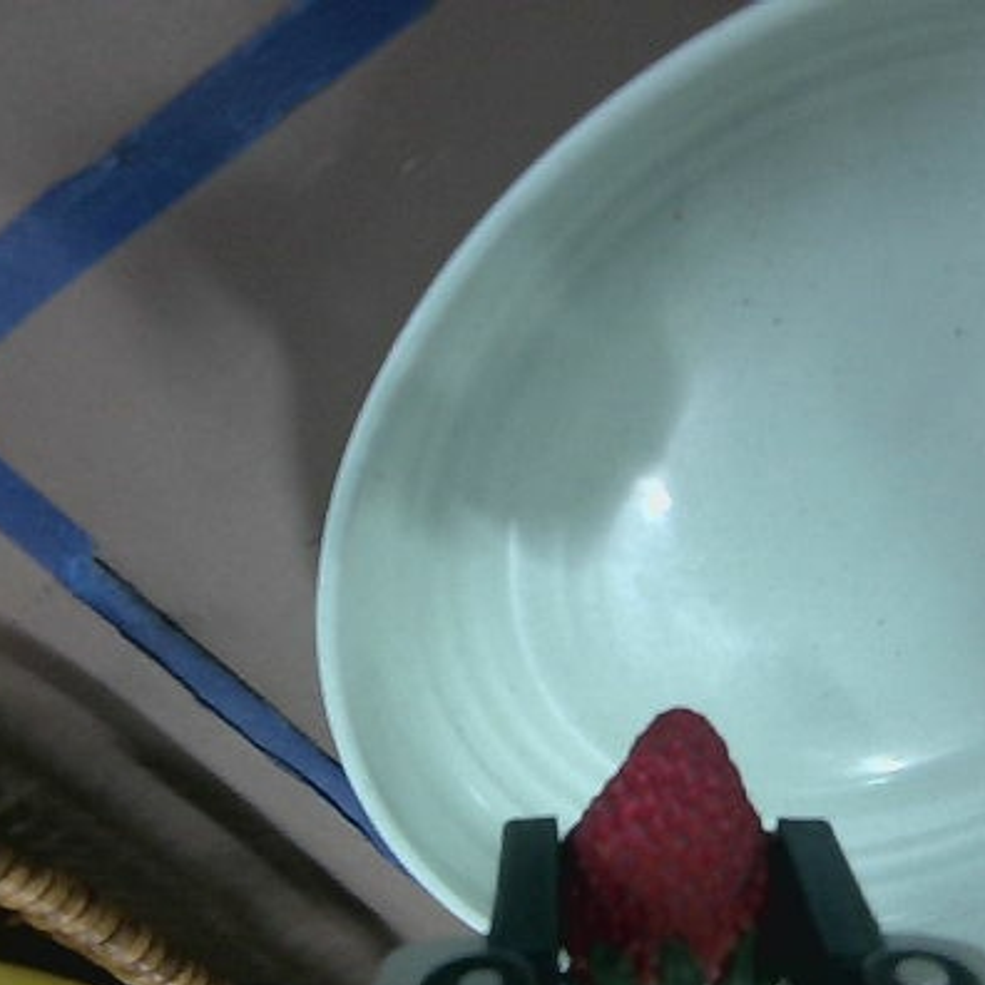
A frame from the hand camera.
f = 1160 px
> Looking at the image, does the plate at column 881, row 404 sit to the right of the end effector?
A: Yes
B: No
A
> In 3D, how far are the fingertips from the strawberry?
A: 2.3 cm
B: 3.8 cm
A
> Along the approach axis only, how far from the fingertips to the plate at column 881, row 404?
A: 1.2 cm
B: 2.0 cm
C: 6.1 cm
D: 3.5 cm
D
